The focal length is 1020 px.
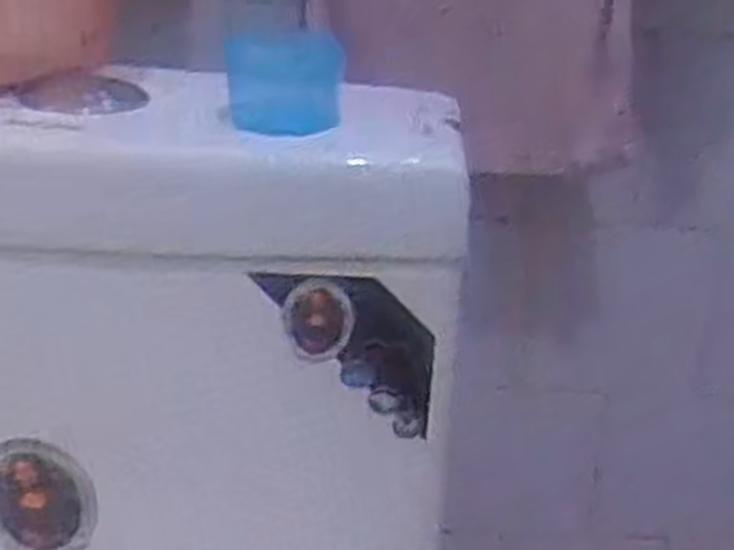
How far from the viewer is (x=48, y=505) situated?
53.2 cm

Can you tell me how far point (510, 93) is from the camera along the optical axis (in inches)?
26.96

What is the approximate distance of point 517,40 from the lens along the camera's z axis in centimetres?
66.5

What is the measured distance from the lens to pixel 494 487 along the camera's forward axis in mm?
906

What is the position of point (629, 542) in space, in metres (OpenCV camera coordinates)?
(0.250, 0.256, 0.940)

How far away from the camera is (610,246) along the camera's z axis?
2.532 feet

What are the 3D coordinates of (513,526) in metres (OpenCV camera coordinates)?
(0.137, 0.233, 0.933)

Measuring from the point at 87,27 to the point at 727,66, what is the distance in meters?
0.44

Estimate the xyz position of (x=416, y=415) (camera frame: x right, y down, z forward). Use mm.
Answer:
(26, 70, 512)

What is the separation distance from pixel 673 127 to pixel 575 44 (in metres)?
0.13

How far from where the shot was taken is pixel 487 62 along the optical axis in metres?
0.68

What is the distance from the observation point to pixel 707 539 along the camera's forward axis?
93.5 cm

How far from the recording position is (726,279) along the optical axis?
0.81 m

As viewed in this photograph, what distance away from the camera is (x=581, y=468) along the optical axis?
0.88 metres
